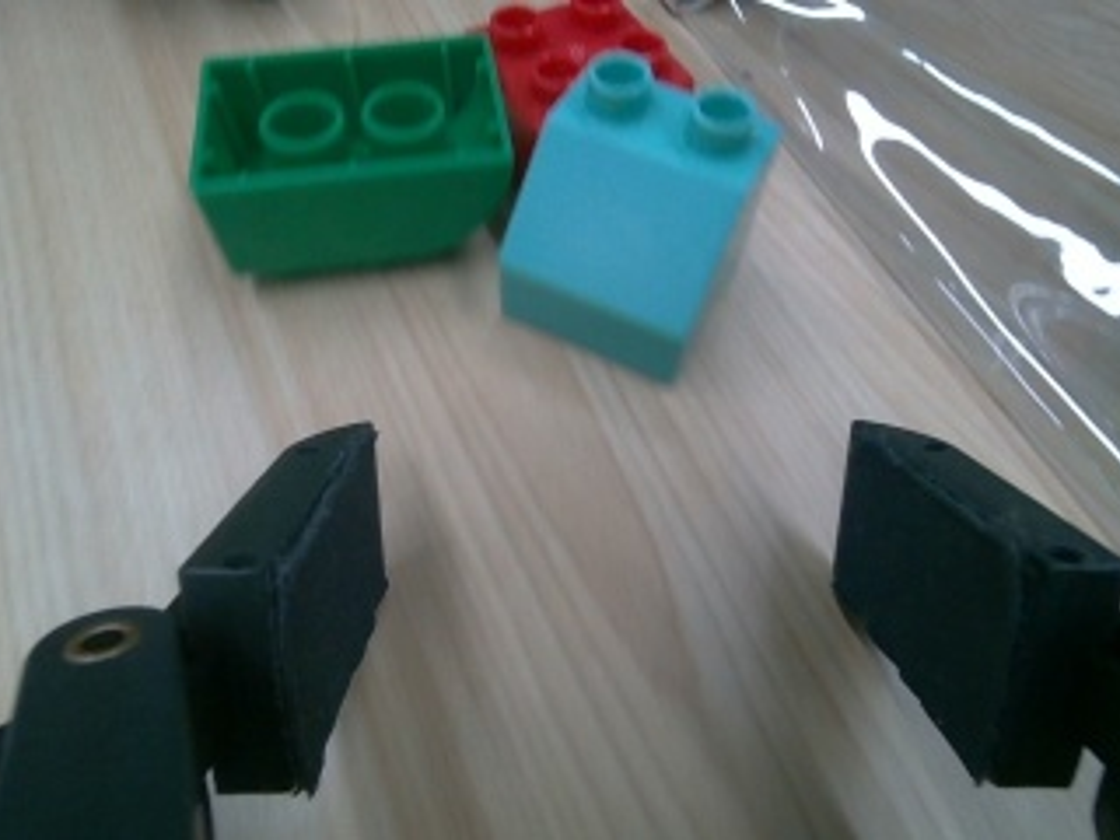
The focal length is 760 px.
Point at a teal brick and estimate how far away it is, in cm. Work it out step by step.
Location: (652, 159)
Edges: (582, 344), (678, 88)
Apparent span = √((678 − 582)² + (344 − 88)²) = 273 px
Physical span ≈ 4.0 cm
Distance = focal length × physical span / apparent span = 760 × 4.0 / 273 = 11.1 cm
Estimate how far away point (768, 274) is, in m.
0.134
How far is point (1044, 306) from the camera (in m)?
0.131
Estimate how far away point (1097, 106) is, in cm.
15.8
